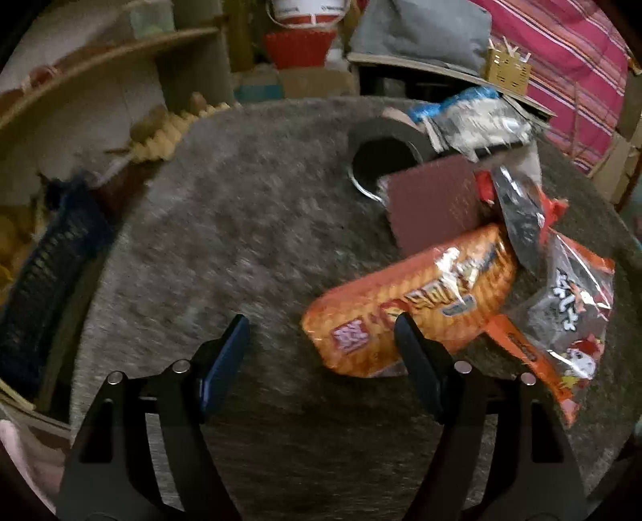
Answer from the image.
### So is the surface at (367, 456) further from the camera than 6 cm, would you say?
yes

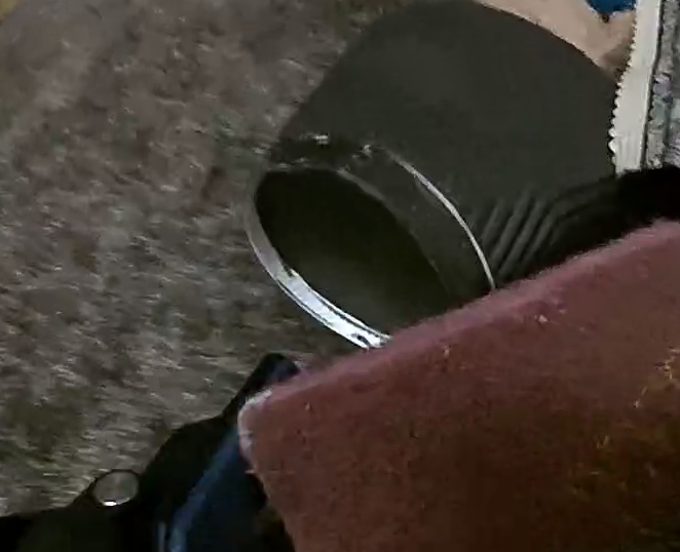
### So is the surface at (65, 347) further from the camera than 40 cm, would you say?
no

